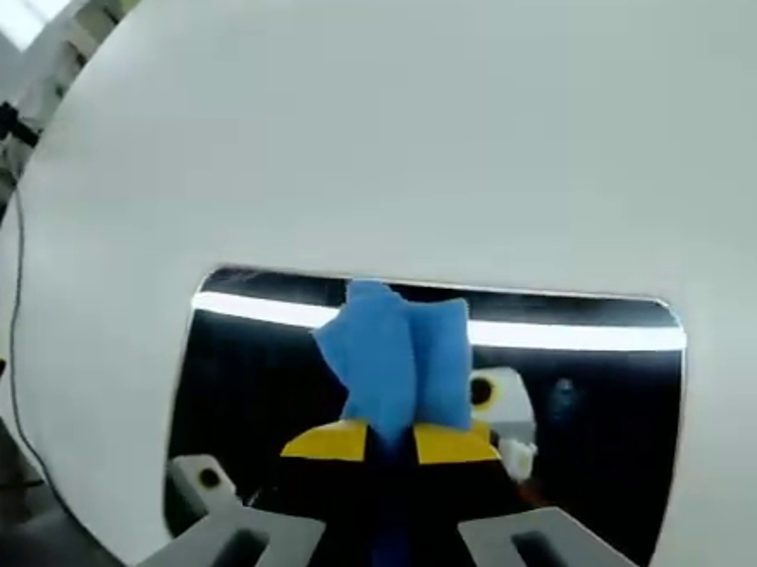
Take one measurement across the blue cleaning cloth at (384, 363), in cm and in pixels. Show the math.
True size ≈ 4.9 cm
Edge pixels: (327, 363), (470, 363)
Apparent size = 470 - 327 = 143 px
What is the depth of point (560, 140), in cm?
15.7
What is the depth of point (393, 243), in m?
0.162
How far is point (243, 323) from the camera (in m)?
0.164
